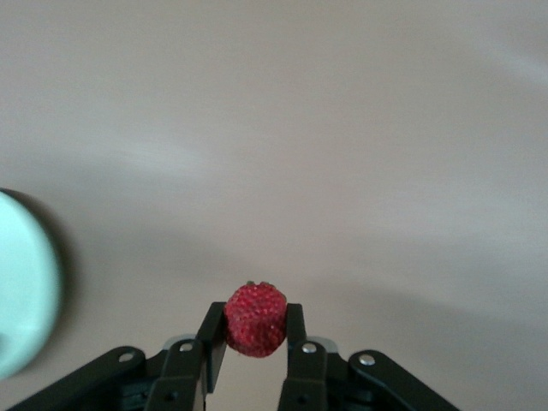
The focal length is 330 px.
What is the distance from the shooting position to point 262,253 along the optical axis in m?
0.314

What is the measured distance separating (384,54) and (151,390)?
0.317 meters

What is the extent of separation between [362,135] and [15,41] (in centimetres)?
36.0

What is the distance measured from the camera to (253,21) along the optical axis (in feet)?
1.031

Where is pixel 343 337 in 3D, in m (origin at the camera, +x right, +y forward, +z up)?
(0.062, 0.307, -0.119)

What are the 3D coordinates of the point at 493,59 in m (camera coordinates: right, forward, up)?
(0.194, 0.295, 0.134)

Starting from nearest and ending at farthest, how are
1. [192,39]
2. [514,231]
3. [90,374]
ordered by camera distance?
[90,374], [514,231], [192,39]

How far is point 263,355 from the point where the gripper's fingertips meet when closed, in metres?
0.024

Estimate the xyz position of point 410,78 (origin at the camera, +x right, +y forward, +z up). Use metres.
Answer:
(0.122, 0.301, 0.120)

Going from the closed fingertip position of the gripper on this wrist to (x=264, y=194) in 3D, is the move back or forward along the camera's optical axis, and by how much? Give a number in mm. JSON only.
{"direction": "forward", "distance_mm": 149}

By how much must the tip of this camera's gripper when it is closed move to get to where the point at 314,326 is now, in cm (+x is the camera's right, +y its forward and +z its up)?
(4.6, 14.5, -4.7)

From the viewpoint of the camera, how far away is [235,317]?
0.140 m

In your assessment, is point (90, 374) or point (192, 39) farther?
point (192, 39)

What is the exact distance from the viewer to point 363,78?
0.305 meters

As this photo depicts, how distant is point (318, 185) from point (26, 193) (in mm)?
294

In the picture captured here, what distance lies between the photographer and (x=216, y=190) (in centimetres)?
31.8

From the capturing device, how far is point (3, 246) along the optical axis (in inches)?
13.05

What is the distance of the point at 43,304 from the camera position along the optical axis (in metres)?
0.312

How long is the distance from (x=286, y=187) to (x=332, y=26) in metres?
0.156

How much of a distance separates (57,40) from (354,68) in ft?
0.971

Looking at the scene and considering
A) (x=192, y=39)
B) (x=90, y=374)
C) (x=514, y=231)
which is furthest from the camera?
(x=192, y=39)

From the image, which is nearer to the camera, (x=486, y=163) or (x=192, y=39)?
(x=486, y=163)

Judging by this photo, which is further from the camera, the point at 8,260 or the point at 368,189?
the point at 8,260

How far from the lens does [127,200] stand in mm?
326

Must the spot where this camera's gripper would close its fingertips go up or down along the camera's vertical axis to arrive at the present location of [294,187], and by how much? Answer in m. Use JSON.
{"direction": "up", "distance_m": 0.082}

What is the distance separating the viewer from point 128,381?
104mm

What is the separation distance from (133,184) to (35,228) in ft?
0.328
